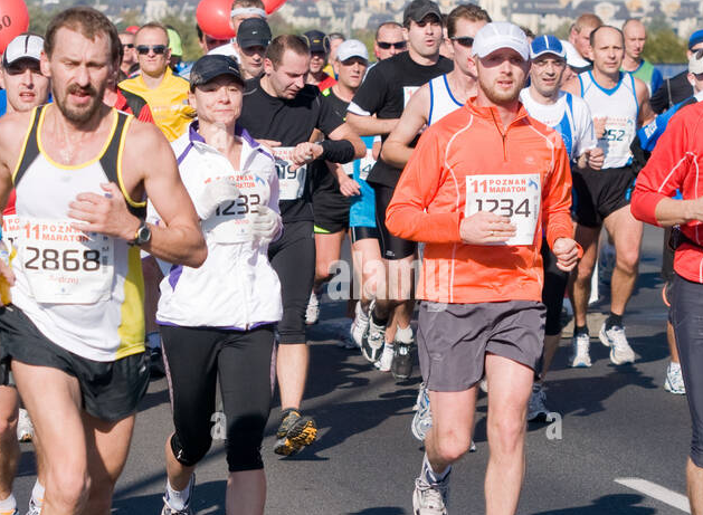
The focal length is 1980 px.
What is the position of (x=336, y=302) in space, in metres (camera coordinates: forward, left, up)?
(17.21, 0.13, -0.39)

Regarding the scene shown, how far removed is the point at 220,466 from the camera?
10199 millimetres

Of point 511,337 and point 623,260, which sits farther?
point 623,260

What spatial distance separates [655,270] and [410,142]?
10178 mm

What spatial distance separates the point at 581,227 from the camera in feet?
41.3

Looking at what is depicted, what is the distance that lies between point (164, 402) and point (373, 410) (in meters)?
1.32

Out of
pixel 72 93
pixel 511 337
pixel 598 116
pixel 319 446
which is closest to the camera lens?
pixel 72 93

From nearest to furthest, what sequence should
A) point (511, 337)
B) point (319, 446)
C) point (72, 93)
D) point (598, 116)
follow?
point (72, 93)
point (511, 337)
point (319, 446)
point (598, 116)

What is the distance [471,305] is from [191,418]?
1152mm

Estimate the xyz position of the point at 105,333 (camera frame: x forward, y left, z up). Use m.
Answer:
(6.18, 0.76, -0.24)

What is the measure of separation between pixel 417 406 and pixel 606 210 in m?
2.47

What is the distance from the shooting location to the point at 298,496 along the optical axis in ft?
30.9

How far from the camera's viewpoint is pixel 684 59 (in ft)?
235

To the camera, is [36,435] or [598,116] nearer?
[36,435]

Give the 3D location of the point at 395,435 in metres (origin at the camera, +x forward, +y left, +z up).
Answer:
(11.07, -0.24, -0.99)

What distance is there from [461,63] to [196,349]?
317 centimetres

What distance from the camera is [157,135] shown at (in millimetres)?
6145

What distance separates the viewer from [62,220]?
607 centimetres

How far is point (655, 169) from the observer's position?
295 inches

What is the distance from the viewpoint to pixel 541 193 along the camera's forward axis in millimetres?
7640

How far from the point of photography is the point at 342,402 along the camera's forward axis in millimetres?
12142

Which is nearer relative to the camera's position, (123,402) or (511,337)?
(123,402)

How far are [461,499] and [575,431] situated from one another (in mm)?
1901
